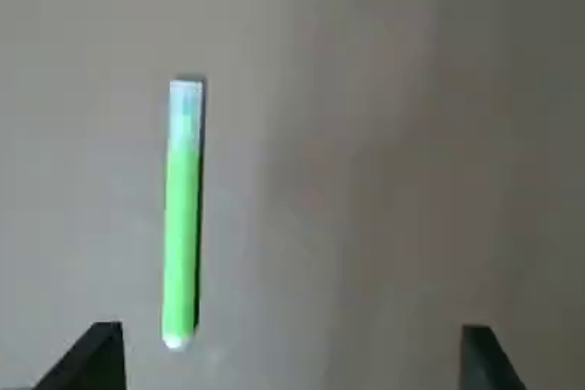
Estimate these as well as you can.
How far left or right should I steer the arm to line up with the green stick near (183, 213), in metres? 0.064 left
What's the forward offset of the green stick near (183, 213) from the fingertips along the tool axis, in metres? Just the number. 0.126
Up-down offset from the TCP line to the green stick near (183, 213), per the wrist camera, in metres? 0.002 up
